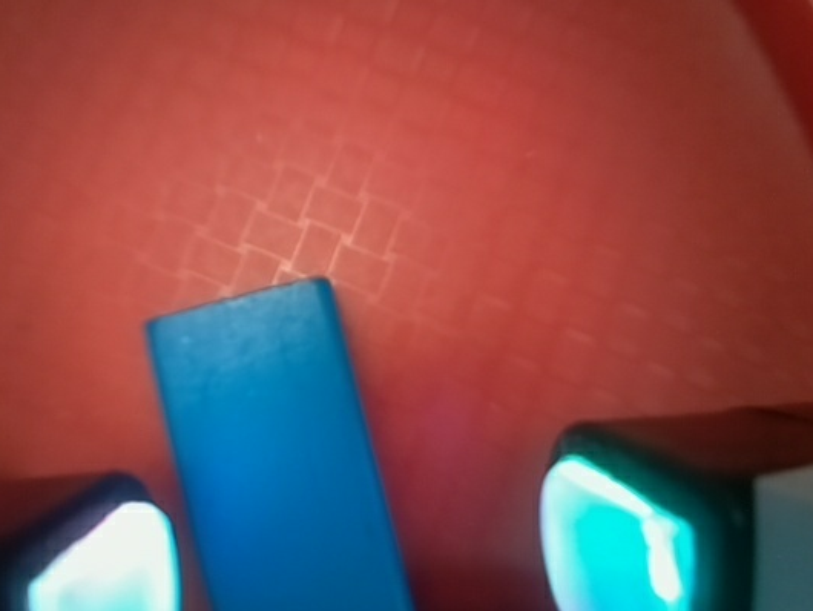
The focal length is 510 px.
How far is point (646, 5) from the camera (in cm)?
9.1
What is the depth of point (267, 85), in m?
0.089
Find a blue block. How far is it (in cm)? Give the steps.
Location: (295, 538)
Endpoints: (192, 523), (377, 476)
Size in the image = sqrt((377 - 192)^2 + (523 - 476)^2) = 191 px
True size ≈ 2.6 cm
Depth = focal length * true size / size in the image = 510 * 2.6 / 191 = 6.9 cm
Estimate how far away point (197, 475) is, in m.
0.068
